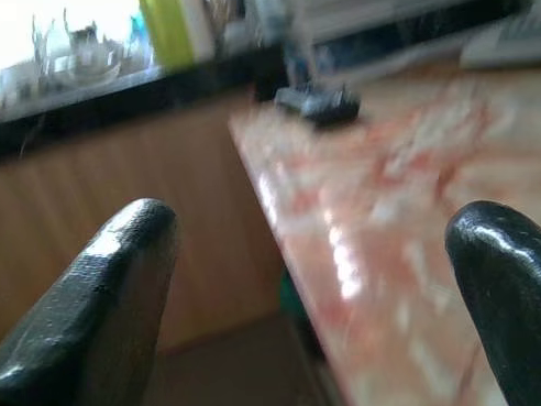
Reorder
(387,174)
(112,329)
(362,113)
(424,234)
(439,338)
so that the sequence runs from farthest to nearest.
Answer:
(362,113) → (387,174) → (424,234) → (439,338) → (112,329)

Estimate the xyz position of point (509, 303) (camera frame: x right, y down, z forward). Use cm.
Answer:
(4.2, 1.7, 7.7)

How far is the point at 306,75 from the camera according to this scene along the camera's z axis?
3.446 feet

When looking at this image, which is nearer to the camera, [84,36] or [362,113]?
[362,113]

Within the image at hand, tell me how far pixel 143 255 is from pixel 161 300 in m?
0.017

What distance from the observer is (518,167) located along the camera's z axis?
378 mm

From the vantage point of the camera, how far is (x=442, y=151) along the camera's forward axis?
45.6 cm

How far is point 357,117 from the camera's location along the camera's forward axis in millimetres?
658

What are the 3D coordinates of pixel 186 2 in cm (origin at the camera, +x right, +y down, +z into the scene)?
(-19.0, -45.6, 101.4)

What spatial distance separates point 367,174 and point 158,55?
0.805m

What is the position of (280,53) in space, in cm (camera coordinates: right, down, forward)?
(2.7, -36.2, 107.4)

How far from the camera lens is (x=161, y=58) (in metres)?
1.089

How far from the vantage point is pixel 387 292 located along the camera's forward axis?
10.77 inches

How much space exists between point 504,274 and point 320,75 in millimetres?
1006

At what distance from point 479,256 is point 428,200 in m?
0.294

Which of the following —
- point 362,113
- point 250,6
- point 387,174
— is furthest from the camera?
point 250,6

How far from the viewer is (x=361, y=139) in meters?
0.562

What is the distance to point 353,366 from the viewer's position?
0.226 meters

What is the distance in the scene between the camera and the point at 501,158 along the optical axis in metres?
0.403

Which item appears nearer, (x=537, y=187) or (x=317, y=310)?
(x=317, y=310)

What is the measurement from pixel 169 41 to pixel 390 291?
95.4 cm

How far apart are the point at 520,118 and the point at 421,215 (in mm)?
231

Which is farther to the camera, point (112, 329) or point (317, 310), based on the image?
point (317, 310)
